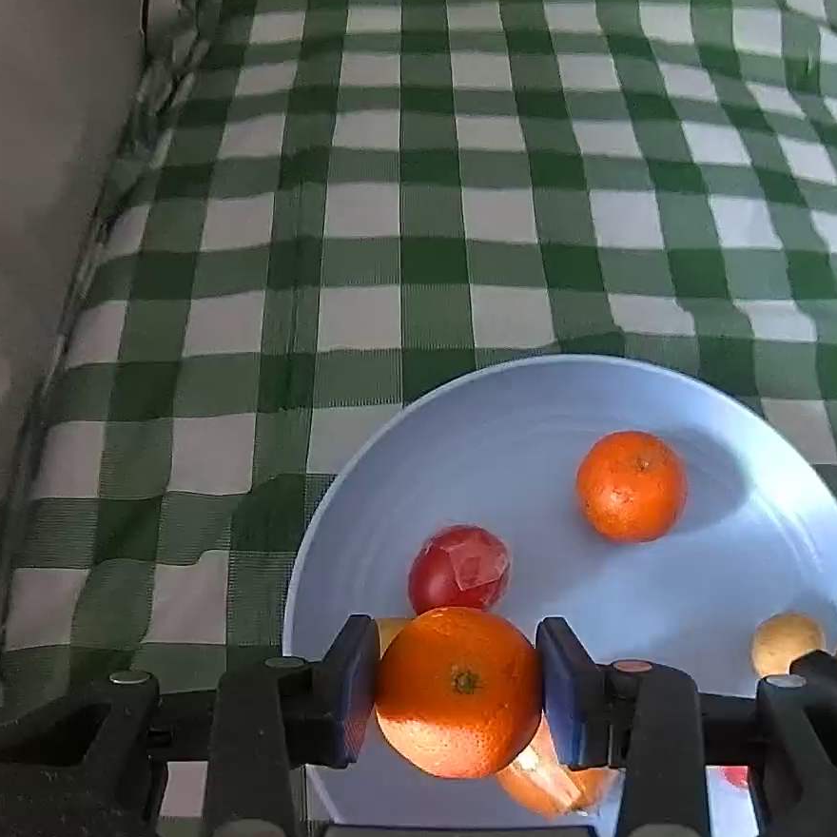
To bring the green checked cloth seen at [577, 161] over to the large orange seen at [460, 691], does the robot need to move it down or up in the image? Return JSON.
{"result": "down"}
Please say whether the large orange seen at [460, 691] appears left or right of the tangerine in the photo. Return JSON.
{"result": "left"}
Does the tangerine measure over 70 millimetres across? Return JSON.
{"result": false}
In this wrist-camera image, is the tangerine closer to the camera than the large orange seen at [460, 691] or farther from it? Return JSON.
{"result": "farther"}
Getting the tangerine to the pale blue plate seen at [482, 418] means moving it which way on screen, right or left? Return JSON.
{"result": "left"}
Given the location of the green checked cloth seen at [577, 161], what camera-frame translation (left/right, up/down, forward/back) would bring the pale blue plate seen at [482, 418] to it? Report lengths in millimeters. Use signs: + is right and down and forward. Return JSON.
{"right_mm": 50, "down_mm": -133, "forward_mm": 84}
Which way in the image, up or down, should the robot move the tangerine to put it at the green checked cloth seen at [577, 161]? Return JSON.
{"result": "up"}
